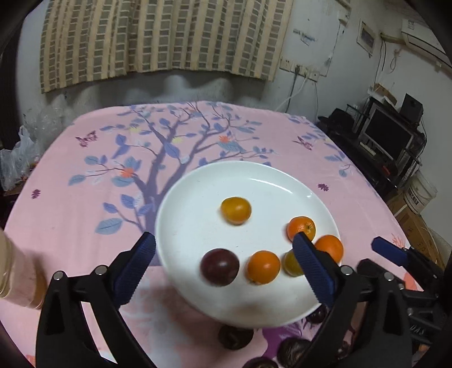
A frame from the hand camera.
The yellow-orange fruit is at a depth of 0.222 m.
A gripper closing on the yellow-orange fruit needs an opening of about 0.041 m.
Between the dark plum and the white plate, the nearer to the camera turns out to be the dark plum.
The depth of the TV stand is 0.770 m.
